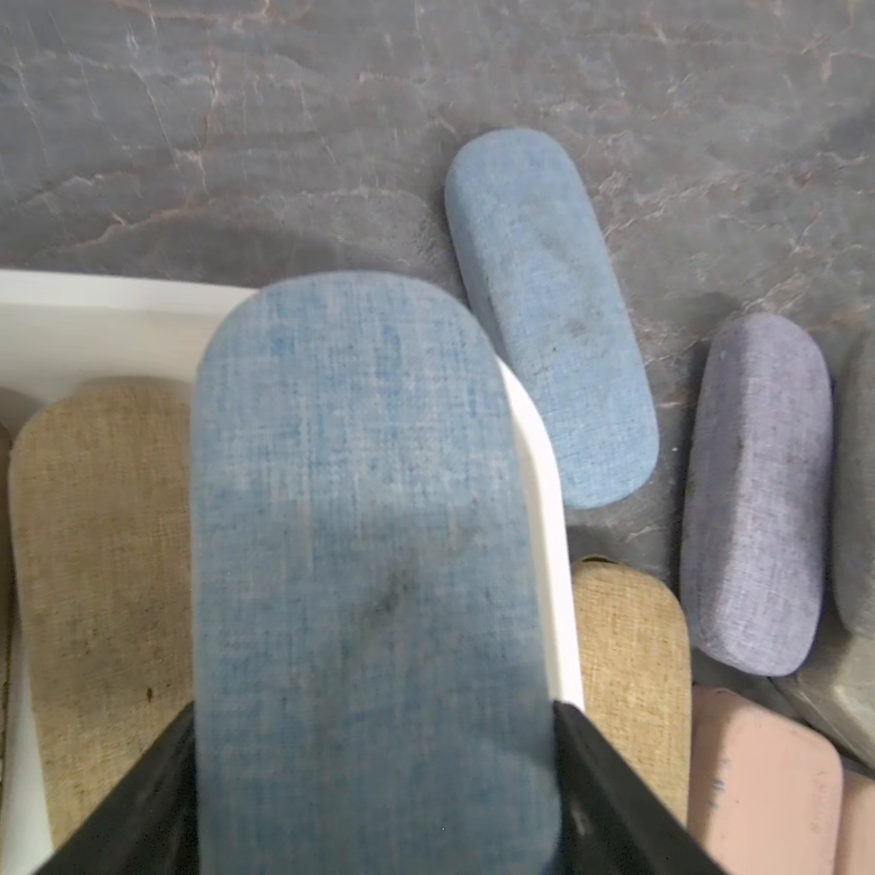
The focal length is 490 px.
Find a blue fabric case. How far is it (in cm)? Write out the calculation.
Location: (527, 235)
Opposite edges: (490, 133), (614, 501)
Apparent size = sqrt((614 - 490)**2 + (501 - 133)**2) = 388 px
Actual size ~ 15.7 cm
Distance from the camera = focal length * actual size / apparent size = 490 * 15.7 / 388 = 19.8 cm
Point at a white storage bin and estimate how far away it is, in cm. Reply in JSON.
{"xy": [6, 338], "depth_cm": 13.2}
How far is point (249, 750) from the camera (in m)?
0.07
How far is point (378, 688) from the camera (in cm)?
7.1
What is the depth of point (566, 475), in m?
0.20
